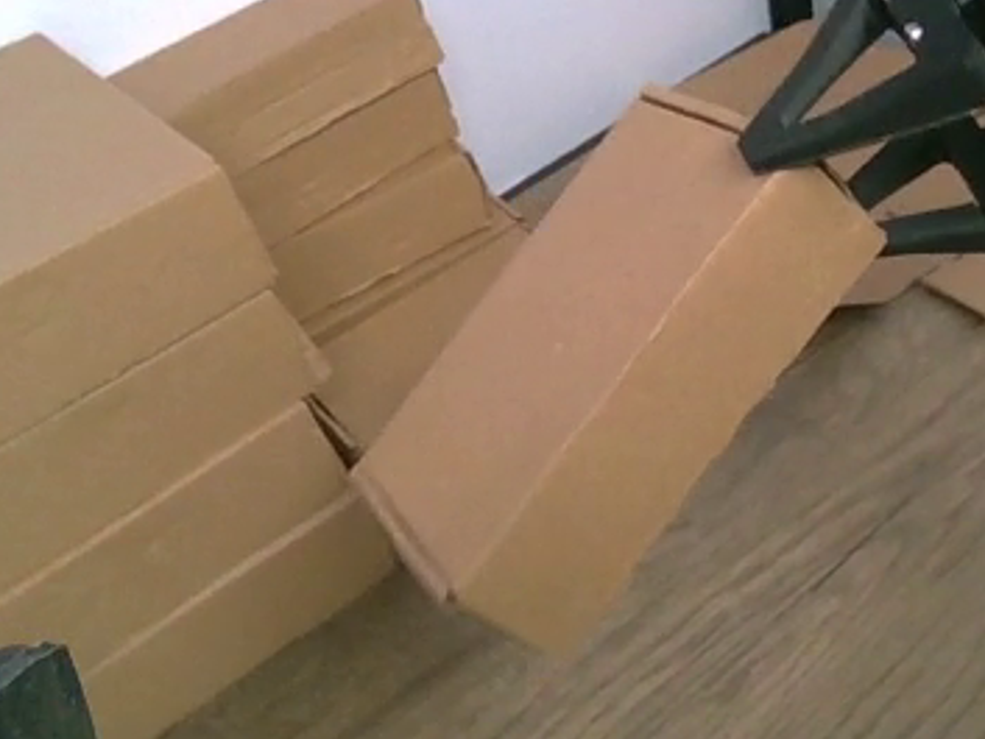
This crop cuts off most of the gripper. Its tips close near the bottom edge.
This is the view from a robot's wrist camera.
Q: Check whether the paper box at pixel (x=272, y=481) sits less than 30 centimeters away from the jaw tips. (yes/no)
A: no
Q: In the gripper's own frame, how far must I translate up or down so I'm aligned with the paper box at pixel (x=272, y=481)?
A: 21.6 centimeters down
